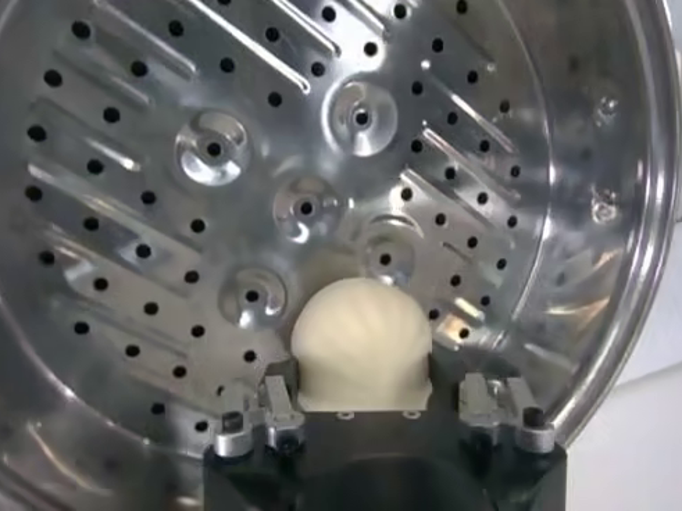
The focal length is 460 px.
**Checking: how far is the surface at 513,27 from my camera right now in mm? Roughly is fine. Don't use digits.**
two hundred thirty-three millimetres

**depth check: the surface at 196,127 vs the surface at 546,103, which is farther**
the surface at 546,103

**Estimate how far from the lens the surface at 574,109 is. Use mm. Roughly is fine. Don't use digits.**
two hundred twenty-nine millimetres

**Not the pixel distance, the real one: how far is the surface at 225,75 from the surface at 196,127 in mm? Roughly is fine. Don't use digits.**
twenty-six millimetres

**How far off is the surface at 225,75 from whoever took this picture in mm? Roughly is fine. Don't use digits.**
two hundred three millimetres

